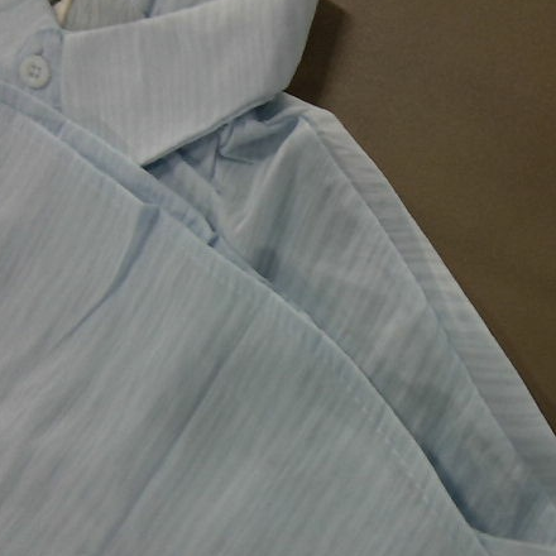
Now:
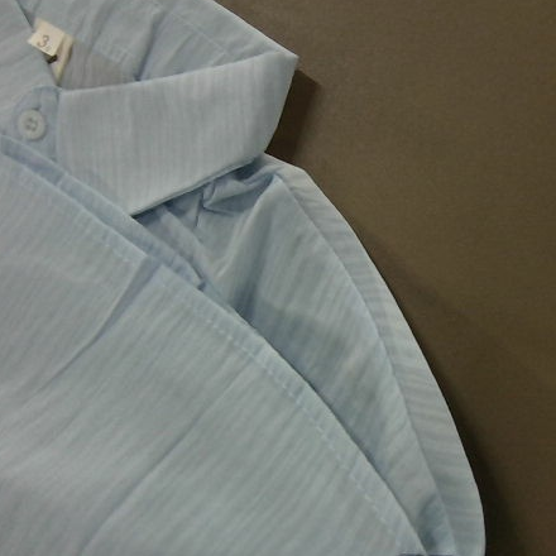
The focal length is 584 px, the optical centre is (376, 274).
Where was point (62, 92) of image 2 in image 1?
[66, 35]
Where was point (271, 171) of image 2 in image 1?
[295, 113]
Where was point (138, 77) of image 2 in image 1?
[148, 13]
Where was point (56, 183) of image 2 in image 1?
[57, 133]
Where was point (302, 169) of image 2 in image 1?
[330, 112]
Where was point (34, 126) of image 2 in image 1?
[38, 73]
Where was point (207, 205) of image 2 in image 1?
[224, 152]
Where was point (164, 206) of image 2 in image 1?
[178, 155]
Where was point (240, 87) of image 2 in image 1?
[260, 17]
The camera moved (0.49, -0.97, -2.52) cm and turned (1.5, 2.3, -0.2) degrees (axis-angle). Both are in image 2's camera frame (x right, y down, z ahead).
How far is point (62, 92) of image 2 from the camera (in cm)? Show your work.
Same point in image 1: (66, 35)
Lens distortion: small
Without the rotation = (66, 35) rotated by (-1.5, -2.3, 0.2) degrees = (40, 46)
Parallax in y = 46 − 92 = -46 px
Pixels from centre = 46 − 274 = -228 px
Depth = (focal length × move down − pixels from centre × move ahead) ÷ parallax = (584 × (-0.97) − (-228) × (-2.52)) ÷ (-46) = (-566.48 − 574.56) ÷ (-46) = -1141.04 ÷ (-46) = 24.8 cm
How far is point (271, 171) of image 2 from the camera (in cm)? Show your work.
Same point in image 1: (295, 113)
Lens distortion: small
Without the rotation = (295, 113) rotated by (-1.5, -2.3, 0.2) degrees = (272, 128)
Parallax in y = 128 − 171 = -43 px
Pixels from centre = 128 − 274 = -146 px
Depth = (focal length × move down − pixels from centre × move ahead) ÷ parallax = (584 × (-0.97) − (-146) × (-2.52)) ÷ (-43) = (-566.48 − 367.92) ÷ (-43) = -934.4 ÷ (-43) = 21.7 cm
